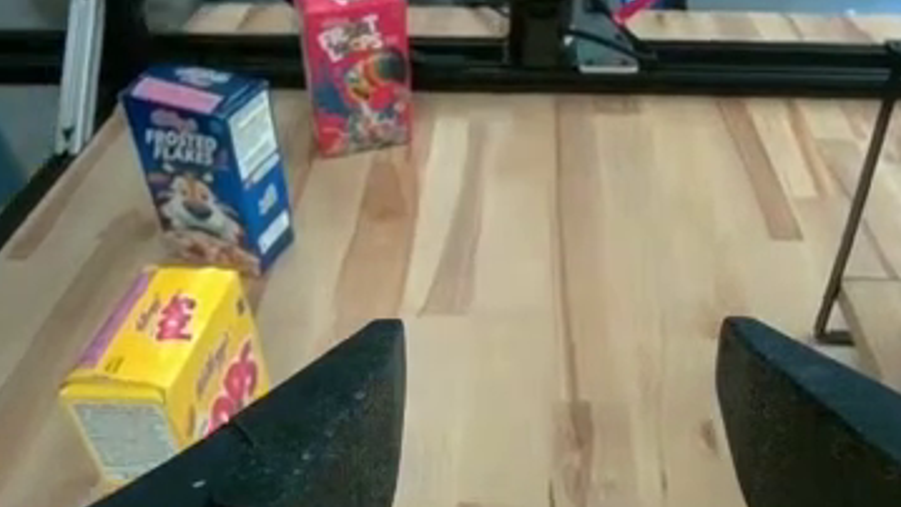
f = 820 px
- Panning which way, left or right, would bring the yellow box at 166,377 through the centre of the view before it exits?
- left
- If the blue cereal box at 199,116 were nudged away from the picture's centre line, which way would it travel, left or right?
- left
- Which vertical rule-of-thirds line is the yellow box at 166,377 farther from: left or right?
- right
